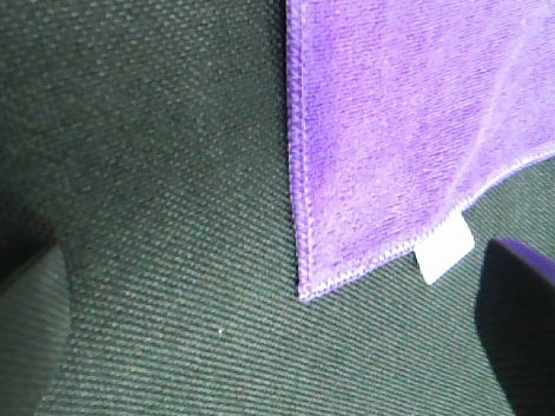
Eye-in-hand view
What is the depth value of the tag at <447, 253>? A rough figure will do.
=> 20 centimeters or so.
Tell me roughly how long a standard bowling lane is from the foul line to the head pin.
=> A standard bowling lane is about 60 feet (18.3 metres) from the foul line to the head pin.
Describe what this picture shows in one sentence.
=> A purple cloth with stitched edges and a small white tag lies on a dark woven surface, with dark gripper fingers visible at the left and right edges.
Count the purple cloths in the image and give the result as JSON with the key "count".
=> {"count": 1}
What is the two-direction offset between the gripper axis and the towel at <462, 39>? A rough figure will do.
=> 6 centimeters to the right and 4 centimeters up in the tool frame.
